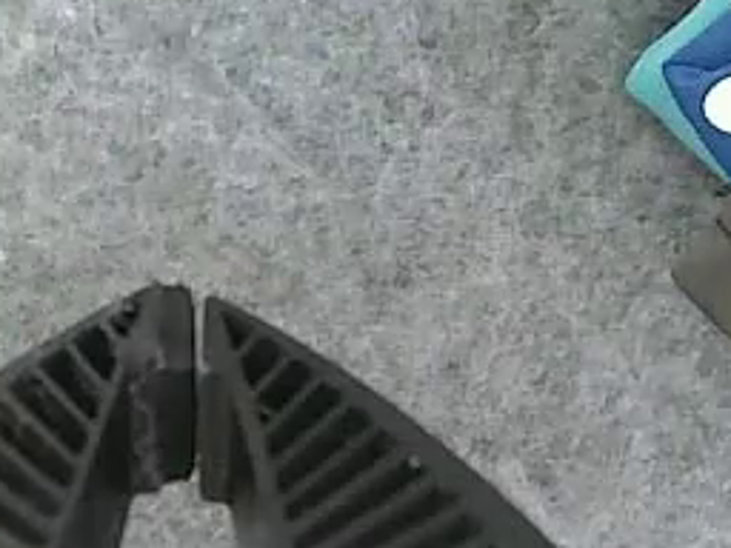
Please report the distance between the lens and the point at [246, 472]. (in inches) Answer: Approximately 4.4 in.
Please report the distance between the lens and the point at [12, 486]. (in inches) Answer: Approximately 4.1 in.
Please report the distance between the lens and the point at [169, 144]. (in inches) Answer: Approximately 8.9 in.
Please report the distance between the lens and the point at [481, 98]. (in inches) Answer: Approximately 9.2 in.
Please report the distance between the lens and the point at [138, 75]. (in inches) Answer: Approximately 8.7 in.
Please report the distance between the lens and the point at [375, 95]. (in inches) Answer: Approximately 9.1 in.
